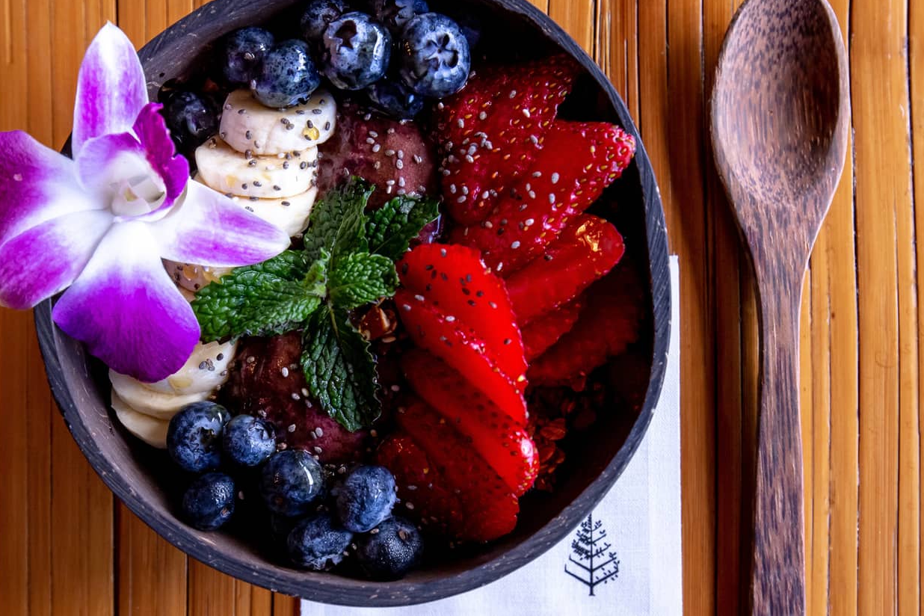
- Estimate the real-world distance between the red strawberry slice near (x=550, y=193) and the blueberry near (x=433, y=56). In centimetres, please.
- around 4.0 cm
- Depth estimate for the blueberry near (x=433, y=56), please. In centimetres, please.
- around 24.1 cm
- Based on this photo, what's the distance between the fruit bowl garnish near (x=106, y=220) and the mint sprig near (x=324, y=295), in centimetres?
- around 4.8 cm
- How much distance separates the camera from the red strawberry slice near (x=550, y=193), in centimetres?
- around 25.2 cm
